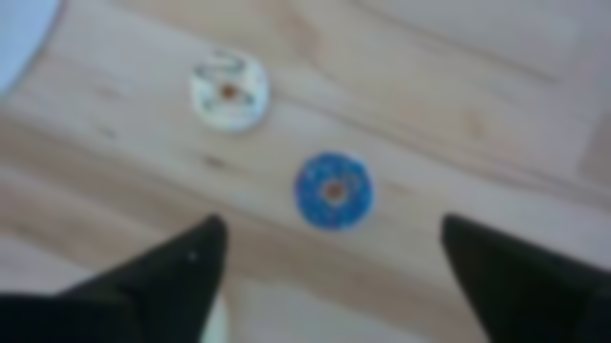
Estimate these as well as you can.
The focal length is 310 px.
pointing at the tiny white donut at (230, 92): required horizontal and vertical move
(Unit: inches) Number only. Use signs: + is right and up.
(-2.2, +1.4)
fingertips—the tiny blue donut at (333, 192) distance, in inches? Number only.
2.9
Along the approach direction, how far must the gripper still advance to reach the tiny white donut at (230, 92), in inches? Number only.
3.7
